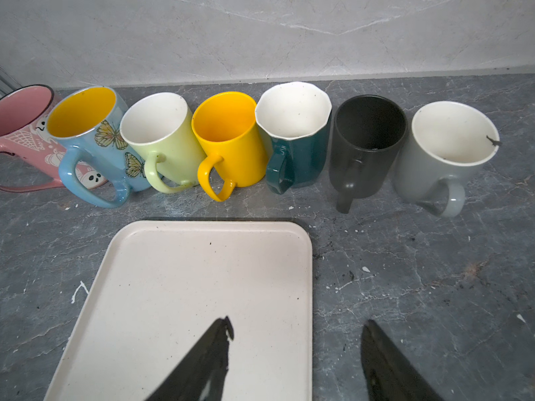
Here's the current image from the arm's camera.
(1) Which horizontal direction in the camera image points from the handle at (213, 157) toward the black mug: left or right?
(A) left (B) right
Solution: B
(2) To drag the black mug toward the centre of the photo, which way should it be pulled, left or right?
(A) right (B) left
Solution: B
